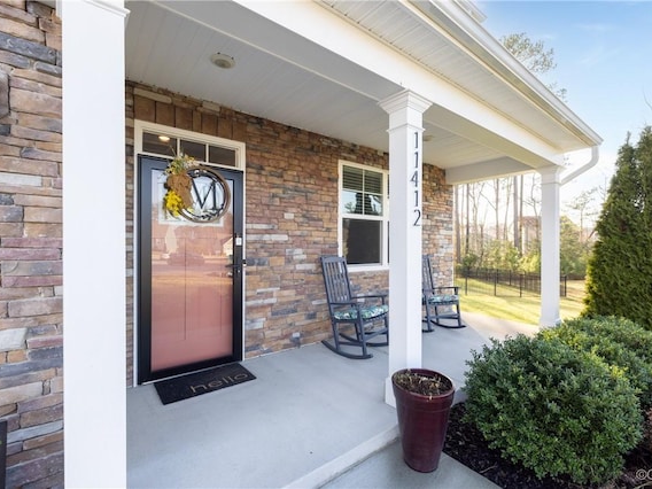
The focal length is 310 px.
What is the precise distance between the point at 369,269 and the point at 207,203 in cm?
247

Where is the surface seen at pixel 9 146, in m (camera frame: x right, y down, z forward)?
(-1.50, -0.47, 1.54)

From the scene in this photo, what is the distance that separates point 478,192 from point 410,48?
13.0 m

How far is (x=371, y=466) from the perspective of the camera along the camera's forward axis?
1.93m

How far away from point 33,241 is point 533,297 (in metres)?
9.36

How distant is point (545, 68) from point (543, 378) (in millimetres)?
8340

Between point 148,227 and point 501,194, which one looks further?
point 501,194

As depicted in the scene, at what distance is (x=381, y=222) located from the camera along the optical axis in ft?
15.9

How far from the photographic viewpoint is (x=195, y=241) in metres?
3.13

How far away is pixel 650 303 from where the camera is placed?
346 centimetres

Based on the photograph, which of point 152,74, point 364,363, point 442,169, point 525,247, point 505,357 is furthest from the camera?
point 525,247

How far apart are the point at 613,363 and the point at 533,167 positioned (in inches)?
123

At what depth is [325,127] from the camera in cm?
382

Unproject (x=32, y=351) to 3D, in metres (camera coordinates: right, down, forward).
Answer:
(-1.43, 0.53, 1.59)

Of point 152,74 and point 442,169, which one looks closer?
point 152,74

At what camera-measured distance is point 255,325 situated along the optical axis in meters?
3.49

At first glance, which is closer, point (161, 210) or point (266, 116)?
point (161, 210)

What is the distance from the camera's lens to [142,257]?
2.85 metres

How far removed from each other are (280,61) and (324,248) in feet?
7.42

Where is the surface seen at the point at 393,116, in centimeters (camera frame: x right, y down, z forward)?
(54, -102, 244)

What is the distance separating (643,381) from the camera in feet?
7.18

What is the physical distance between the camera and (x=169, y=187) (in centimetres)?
293

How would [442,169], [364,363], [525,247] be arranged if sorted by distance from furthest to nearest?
[525,247] → [442,169] → [364,363]
